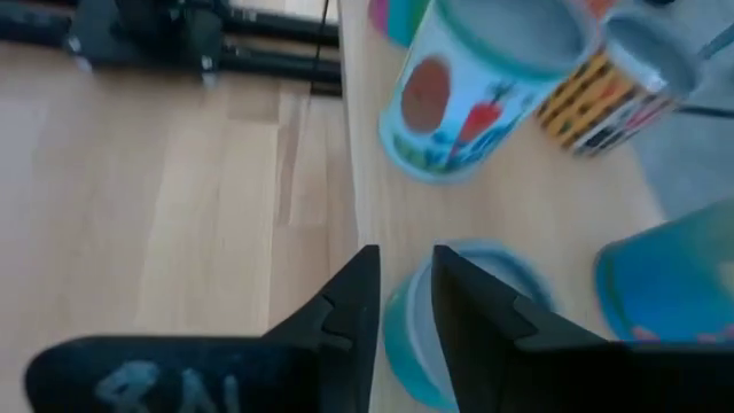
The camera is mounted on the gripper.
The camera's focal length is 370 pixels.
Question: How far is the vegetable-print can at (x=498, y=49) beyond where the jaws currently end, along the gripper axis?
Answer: 39 millimetres

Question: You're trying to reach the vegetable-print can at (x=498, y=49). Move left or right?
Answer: right

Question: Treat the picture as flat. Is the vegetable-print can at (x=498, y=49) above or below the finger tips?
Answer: above

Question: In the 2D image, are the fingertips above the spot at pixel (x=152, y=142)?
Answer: no

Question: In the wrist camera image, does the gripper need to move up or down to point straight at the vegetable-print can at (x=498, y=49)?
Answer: up

